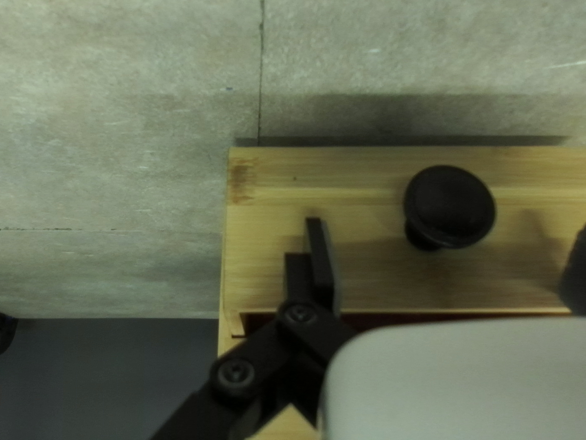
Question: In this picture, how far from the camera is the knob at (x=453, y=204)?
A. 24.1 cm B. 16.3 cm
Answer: B

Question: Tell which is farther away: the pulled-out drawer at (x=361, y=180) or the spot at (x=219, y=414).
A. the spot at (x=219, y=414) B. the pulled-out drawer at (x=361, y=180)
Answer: B

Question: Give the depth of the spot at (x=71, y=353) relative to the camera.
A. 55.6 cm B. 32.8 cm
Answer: A

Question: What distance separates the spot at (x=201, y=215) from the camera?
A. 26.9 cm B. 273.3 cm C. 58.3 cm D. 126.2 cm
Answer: A

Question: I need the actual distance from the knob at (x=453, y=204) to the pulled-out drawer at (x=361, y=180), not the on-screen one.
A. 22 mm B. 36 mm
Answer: B

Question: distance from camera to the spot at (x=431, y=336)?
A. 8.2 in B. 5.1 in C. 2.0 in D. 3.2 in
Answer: D

